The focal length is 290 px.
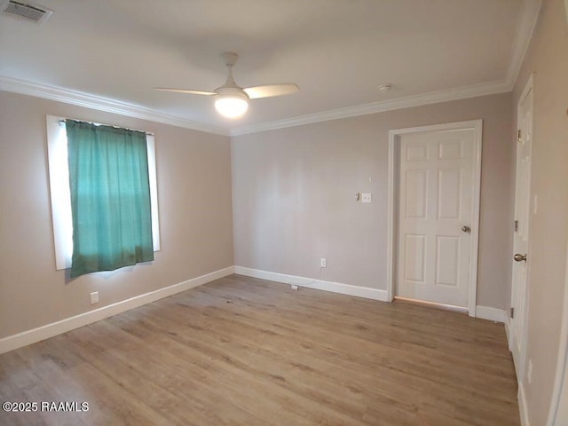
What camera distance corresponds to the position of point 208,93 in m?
2.15

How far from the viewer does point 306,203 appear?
429 cm

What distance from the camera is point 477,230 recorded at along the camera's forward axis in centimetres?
315

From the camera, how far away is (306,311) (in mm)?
3480

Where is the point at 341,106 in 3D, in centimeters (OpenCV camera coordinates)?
(72, -134, 366)

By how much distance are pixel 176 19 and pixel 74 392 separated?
8.77 feet

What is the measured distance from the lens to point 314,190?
13.8 feet

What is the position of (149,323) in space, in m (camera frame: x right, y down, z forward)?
(-1.50, 1.23, 3.24)

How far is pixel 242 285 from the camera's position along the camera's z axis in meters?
4.49

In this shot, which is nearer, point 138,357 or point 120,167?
point 138,357

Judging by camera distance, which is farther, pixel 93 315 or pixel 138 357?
pixel 93 315

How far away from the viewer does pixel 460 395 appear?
6.64 ft

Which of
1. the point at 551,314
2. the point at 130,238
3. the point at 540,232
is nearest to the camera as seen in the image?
the point at 551,314

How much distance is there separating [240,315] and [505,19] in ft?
11.3

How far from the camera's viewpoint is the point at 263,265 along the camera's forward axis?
480 centimetres

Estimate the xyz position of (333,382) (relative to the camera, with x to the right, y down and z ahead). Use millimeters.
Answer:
(370, 1275, 2186)

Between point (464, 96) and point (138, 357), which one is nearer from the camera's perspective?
point (138, 357)

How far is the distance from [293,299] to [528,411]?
2.56m

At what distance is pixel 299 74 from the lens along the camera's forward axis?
104 inches

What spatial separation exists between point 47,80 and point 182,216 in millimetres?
2131

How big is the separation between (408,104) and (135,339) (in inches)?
154

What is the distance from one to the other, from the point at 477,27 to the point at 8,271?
4263mm

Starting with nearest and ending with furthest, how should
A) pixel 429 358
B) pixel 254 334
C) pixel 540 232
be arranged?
pixel 540 232 → pixel 429 358 → pixel 254 334
